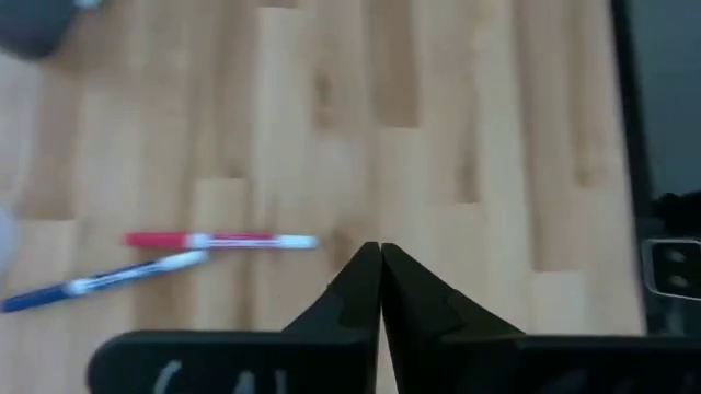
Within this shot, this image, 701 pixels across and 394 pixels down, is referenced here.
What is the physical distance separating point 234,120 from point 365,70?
111mm

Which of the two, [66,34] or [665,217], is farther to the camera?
[665,217]

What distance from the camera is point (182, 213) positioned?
0.261 m

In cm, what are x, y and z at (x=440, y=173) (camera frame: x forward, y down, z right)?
(28.4, -2.2, 7.0)

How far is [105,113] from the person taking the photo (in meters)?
0.264

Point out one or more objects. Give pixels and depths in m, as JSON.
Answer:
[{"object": "white cap", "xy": [296, 242], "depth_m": 0.261}, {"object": "thin blue marker", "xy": [103, 280], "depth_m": 0.244}]

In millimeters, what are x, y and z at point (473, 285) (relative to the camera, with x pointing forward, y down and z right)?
(276, 66, 94)

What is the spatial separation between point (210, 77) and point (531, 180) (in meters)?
0.270

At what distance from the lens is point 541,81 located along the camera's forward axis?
0.989 feet

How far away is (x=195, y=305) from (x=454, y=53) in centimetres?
28.5

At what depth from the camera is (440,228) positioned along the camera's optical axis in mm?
278

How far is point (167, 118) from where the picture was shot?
26.8 centimetres

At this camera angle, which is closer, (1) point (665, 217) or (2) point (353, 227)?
(2) point (353, 227)

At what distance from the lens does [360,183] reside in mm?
277

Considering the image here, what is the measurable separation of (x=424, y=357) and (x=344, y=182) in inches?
8.48

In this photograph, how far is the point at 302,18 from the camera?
288 mm

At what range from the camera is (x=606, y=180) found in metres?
0.296
